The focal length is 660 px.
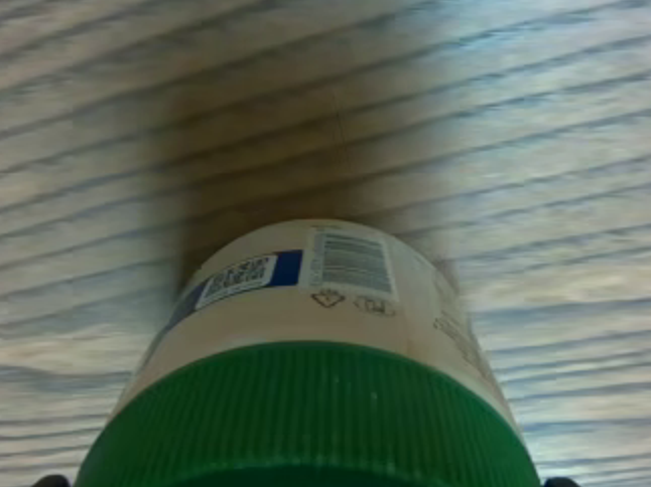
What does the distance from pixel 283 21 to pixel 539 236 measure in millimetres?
69

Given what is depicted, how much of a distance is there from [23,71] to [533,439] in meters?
0.140

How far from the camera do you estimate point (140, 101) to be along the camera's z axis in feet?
0.442

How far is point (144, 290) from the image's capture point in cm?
14.7

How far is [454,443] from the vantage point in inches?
2.76

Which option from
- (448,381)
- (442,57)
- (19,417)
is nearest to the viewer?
(448,381)

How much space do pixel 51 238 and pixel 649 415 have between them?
0.144m

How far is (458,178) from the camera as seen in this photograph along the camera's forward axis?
137mm

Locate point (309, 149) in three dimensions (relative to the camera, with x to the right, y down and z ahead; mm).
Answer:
(-3, -19, 136)

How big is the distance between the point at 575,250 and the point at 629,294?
17 mm

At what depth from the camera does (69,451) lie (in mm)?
159

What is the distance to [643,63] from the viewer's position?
0.130 metres

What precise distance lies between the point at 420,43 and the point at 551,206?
4.4 centimetres

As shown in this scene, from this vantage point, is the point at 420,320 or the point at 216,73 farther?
the point at 216,73

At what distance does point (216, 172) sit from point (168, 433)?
0.256 feet

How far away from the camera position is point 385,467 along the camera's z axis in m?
0.063

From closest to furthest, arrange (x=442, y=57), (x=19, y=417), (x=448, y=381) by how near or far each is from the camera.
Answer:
(x=448, y=381), (x=442, y=57), (x=19, y=417)

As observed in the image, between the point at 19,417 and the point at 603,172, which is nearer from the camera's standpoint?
the point at 603,172

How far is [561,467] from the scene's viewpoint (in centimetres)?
15.7

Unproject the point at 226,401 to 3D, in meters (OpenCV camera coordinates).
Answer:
(-0.011, 0.018, 0.071)

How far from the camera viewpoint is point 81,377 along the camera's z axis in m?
0.154

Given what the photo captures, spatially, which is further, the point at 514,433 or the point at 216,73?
the point at 216,73

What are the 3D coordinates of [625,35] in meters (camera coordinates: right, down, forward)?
(0.058, -0.040, 0.128)
